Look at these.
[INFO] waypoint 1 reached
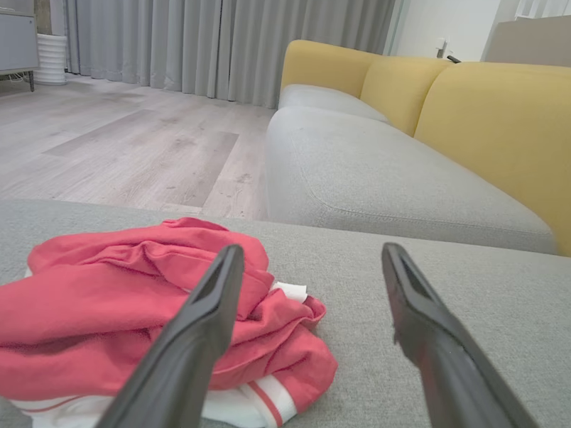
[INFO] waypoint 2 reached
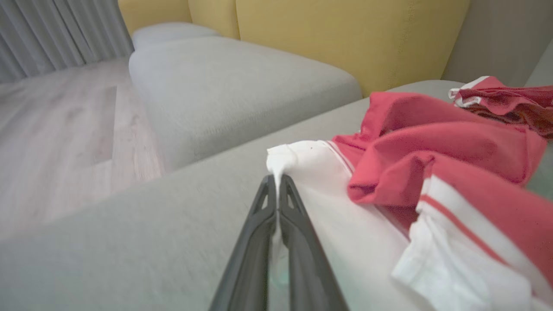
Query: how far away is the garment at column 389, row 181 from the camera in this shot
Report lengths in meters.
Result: 0.139 meters
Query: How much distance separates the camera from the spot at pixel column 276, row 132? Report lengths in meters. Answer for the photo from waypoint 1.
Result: 1.229 meters
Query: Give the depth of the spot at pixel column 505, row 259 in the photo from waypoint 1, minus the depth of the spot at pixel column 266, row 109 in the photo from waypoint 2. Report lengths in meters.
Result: -0.072 meters
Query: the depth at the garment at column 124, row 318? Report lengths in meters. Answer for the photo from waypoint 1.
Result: 0.171 meters
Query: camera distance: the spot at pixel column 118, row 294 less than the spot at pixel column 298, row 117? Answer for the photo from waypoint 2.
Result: Yes
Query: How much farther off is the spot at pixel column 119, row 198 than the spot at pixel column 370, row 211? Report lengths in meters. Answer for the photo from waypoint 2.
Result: 0.089 meters
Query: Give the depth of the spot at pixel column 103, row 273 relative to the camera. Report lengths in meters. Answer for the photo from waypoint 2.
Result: 0.166 meters
